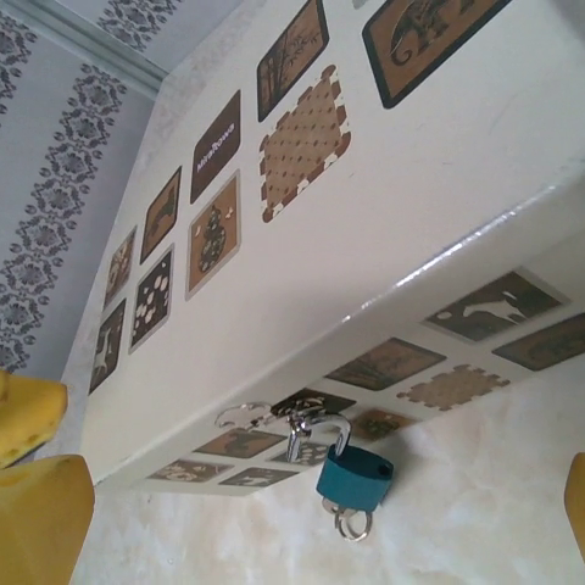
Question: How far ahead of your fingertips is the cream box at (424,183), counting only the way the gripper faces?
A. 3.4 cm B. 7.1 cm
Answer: A. 3.4 cm

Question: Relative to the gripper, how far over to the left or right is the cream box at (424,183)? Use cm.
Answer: right 2.0 cm

